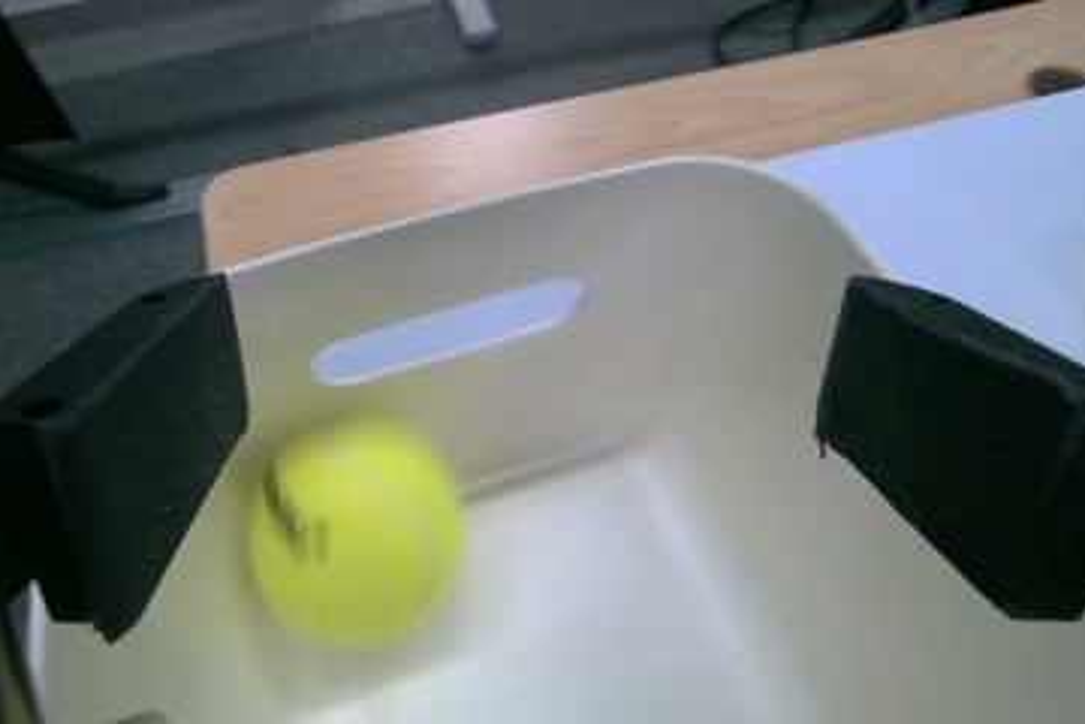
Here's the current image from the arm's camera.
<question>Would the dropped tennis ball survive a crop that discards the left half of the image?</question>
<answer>No</answer>
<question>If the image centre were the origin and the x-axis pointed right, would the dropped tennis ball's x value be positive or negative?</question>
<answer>Negative</answer>
